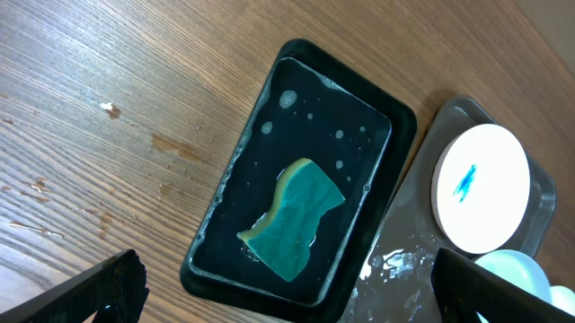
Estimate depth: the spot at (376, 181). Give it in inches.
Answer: It's 14.7 inches away.
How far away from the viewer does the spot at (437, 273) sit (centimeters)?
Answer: Its depth is about 9.2 centimeters.
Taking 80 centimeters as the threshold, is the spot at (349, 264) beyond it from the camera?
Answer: no
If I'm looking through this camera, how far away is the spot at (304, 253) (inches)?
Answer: Around 13.6 inches.
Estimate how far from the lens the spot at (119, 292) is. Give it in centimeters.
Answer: Its depth is about 8.3 centimeters.
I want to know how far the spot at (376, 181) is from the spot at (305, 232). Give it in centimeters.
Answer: That's roughly 11.3 centimeters.
